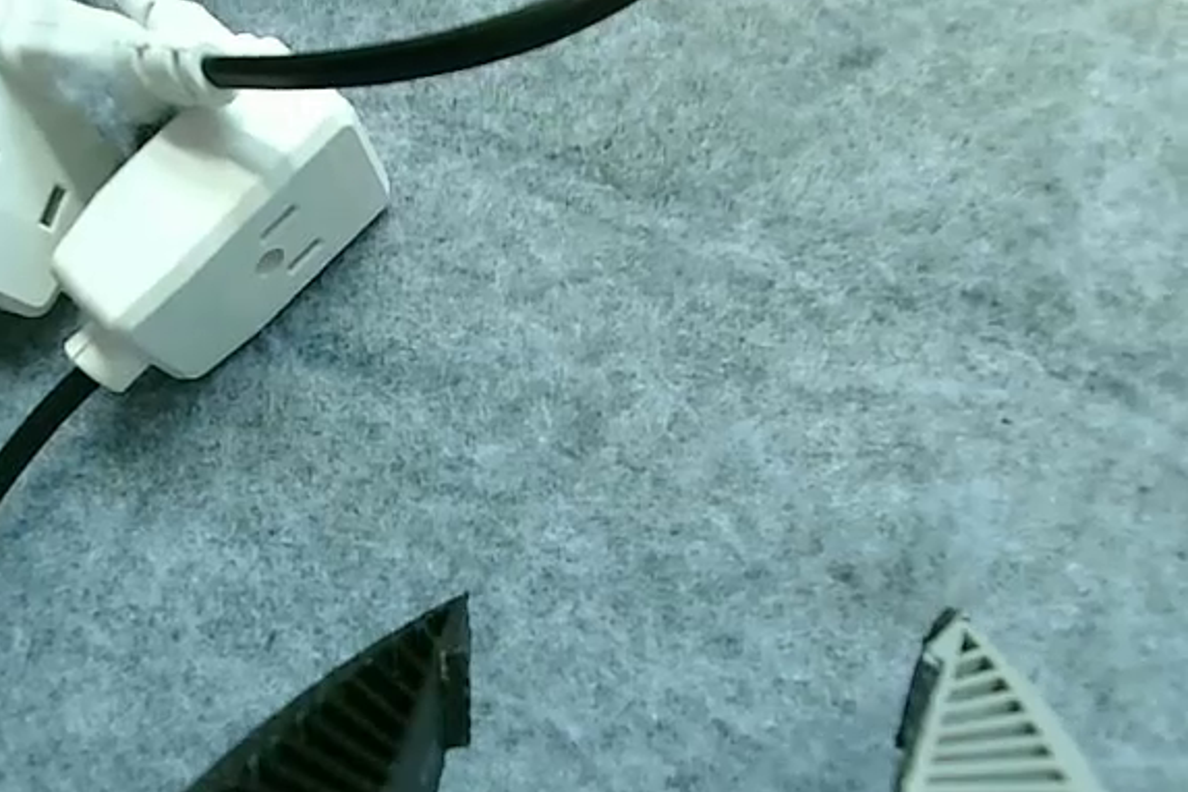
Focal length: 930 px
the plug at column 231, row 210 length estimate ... 0.06m
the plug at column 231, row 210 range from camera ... 0.13m
